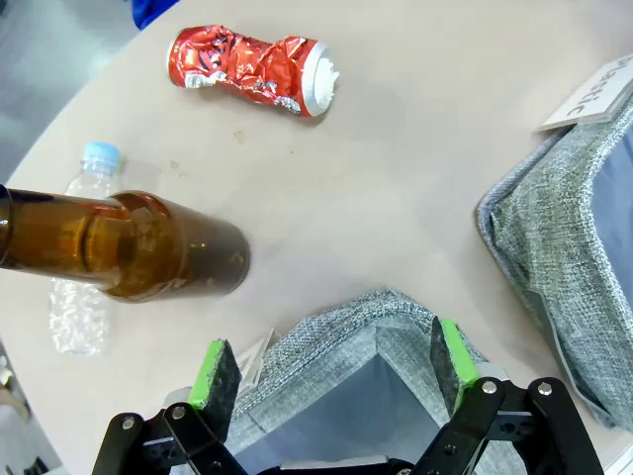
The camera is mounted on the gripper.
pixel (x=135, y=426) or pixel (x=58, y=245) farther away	pixel (x=58, y=245)
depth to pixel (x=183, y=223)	6.6 in
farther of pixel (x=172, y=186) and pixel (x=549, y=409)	pixel (x=172, y=186)
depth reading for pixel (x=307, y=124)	10.1 in
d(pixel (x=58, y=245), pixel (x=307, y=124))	7.7 in
